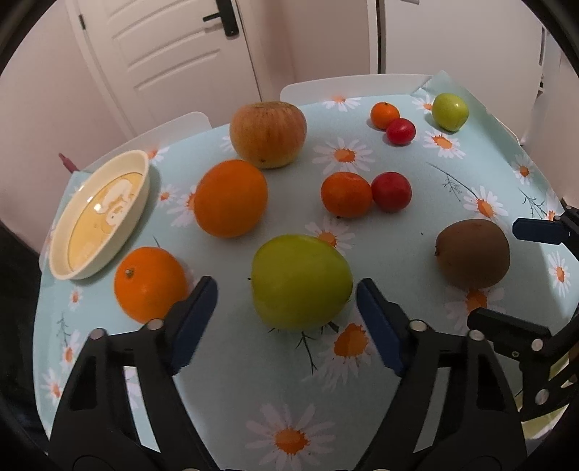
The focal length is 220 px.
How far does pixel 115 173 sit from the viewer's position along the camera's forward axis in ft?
0.841

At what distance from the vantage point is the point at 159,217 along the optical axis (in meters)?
0.203

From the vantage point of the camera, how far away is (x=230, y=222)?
0.145 metres

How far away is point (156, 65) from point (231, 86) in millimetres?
419

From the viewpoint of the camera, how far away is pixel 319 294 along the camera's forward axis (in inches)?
3.70

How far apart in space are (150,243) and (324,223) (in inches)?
6.40

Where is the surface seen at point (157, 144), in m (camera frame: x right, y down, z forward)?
(-0.194, -0.116, 0.277)

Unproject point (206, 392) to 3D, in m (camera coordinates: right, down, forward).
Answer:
(-0.053, 0.110, 0.105)

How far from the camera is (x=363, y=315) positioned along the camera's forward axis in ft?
0.322

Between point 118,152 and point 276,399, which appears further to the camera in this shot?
point 118,152

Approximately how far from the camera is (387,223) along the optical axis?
0.160 meters

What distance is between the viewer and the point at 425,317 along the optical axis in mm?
114

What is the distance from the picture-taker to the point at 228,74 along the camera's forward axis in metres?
0.894

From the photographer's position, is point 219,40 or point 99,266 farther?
point 219,40

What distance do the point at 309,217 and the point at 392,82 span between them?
271mm

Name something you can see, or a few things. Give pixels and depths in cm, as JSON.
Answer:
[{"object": "striped apple", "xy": [268, 133], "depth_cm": 17.0}, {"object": "large green apple", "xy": [301, 282], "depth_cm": 9.3}, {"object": "daisy tablecloth", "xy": [253, 380], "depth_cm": 10.9}, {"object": "orange", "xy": [150, 284], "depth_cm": 11.5}, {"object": "cream dish", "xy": [99, 213], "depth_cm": 22.3}]

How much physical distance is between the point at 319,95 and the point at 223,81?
0.909 metres

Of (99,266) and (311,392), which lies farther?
(99,266)
